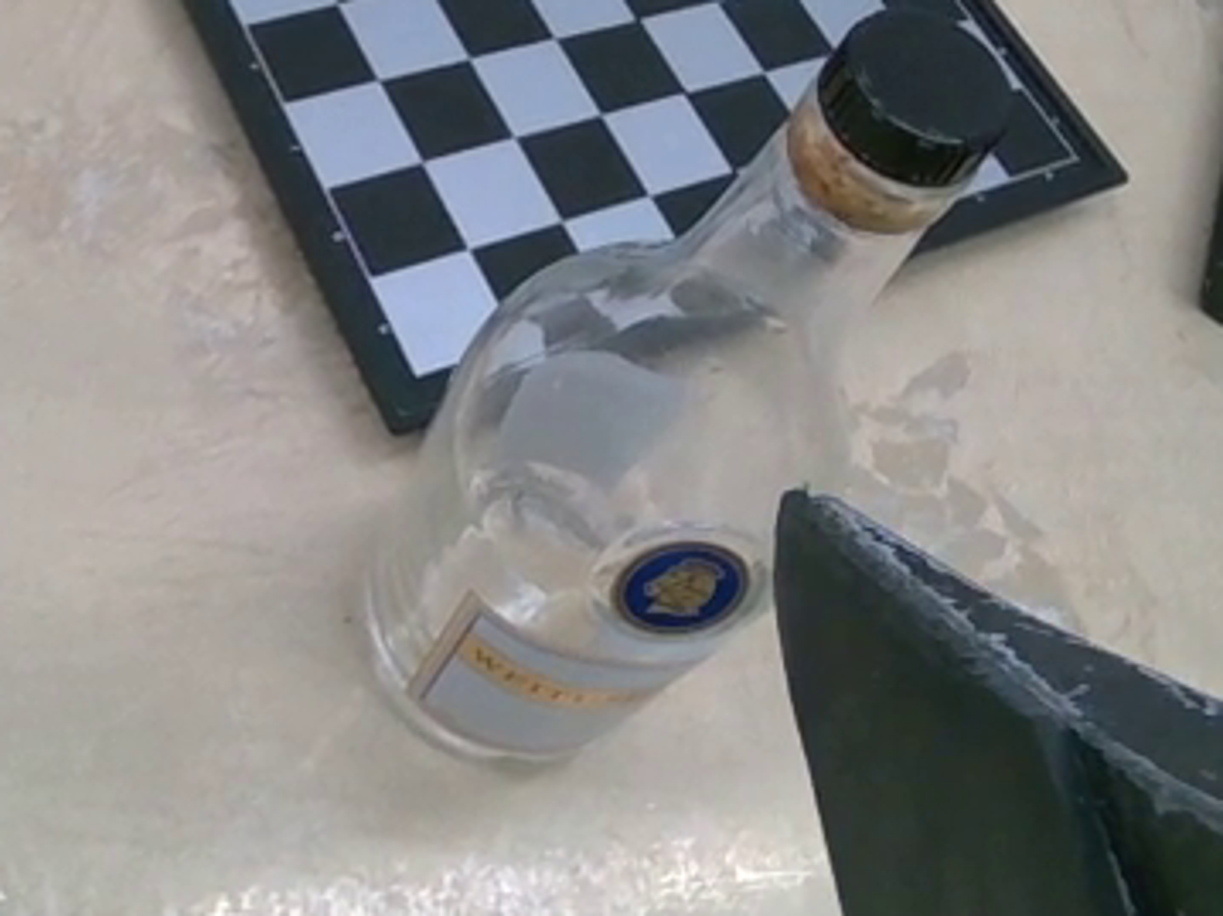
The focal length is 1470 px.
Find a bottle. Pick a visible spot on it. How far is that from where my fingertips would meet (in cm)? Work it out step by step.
Where the fingertips would meet: pixel (359, 519), depth ~ 14.8 cm
Bottle: pixel (642, 410), depth ~ 28.2 cm
Ahead = object depth - fingertip depth = 28.2 - 14.8 = 13.4 cm
Right of the fingertips ~ 4.7 cm
Down from the fingertips ~ 0.1 cm
Distance = sqrt(ahead**2 + right**2 + down**2) = sqrt(13.4**2 + 4.7**2 + 0.1**2) = 14.2 cm
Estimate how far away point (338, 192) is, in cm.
47.6
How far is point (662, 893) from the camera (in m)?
0.401
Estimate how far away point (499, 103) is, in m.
0.509
